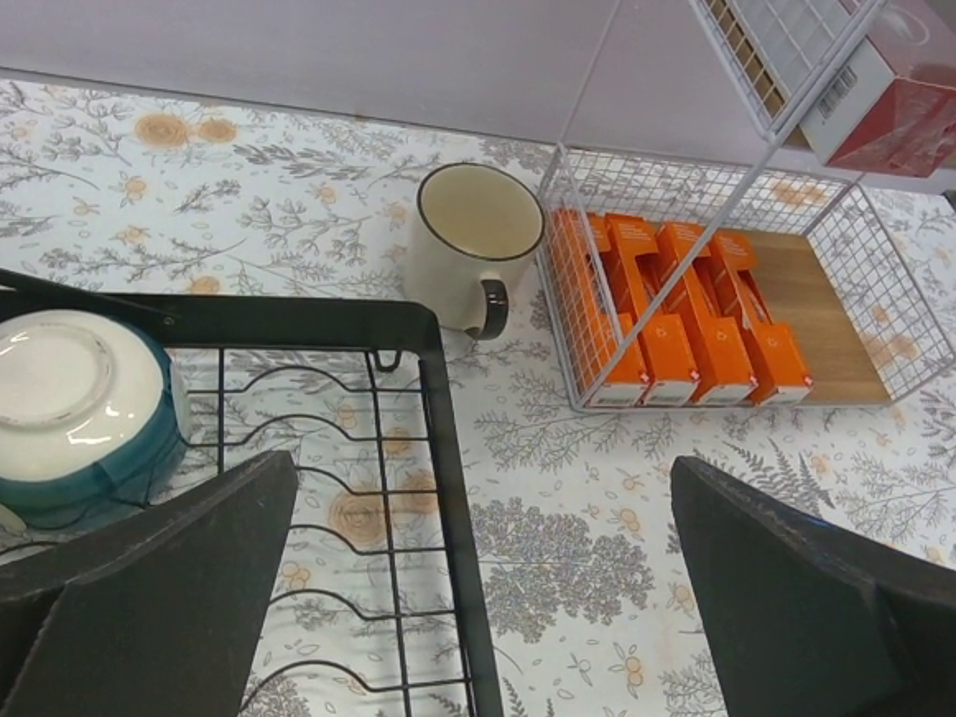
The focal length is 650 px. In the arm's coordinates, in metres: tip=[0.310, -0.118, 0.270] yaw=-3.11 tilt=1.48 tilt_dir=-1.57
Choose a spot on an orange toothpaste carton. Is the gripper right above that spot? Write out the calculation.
Orange toothpaste carton: pixel (772, 349)
Going straight down, the gripper lands at: (353, 675)
Offset right in the picture ≈ 0.284 m
Offset up in the picture ≈ 0.239 m
Picture right, in the arm's axes = (cos(yaw), sin(yaw)) = (cos(-3.11), sin(-3.11)) = (-1.000, -0.032)
Picture up, in the arm's axes = (-sin(yaw), cos(yaw)) = (0.032, -1.000)
Move = offset right × picture right + offset up × picture up = 0.284 × (-1.000, -0.032) + 0.239 × (0.032, -1.000) = (-0.276, -0.248) m
Target = tip + move = (0.310, -0.118) + (-0.276, -0.248) = (0.034, -0.366) m
Length of the move = √((-0.276)² + (-0.248)²) = 0.371 m
Lined up (within 0.02 m)? 0.371 ≥ 0.02, so no
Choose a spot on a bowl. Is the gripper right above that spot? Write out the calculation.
Bowl: pixel (81, 407)
Going straight down, the gripper lands at: (353, 675)
Offset right in the picture ≈ -0.145 m
Offset up in the picture ≈ 0.090 m
Picture right, in the arm's axes = (cos(yaw), sin(yaw)) = (cos(-3.11), sin(-3.11)) = (-1.000, -0.032)
Picture up, in the arm's axes = (-sin(yaw), cos(yaw)) = (0.032, -1.000)
Move = offset right × picture right + offset up × picture up = -0.145 × (-1.000, -0.032) + 0.090 × (0.032, -1.000) = (0.148, -0.085) m
Target = tip + move = (0.310, -0.118) + (0.148, -0.085) = (0.458, -0.203) m
Length of the move = √(0.148² + (-0.085)²) = 0.171 m
Lined up (within 0.02 m)? 0.171 ≥ 0.02, so no
